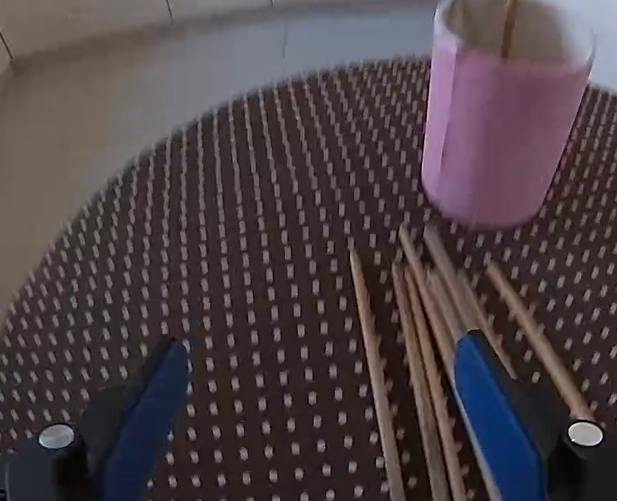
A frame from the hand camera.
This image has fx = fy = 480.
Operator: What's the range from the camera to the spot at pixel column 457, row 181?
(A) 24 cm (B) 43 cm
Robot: A
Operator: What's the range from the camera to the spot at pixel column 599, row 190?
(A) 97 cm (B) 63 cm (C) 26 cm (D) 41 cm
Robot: C
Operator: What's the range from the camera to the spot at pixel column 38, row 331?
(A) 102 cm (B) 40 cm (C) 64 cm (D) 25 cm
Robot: D
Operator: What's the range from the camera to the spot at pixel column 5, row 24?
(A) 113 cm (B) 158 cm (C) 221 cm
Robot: B
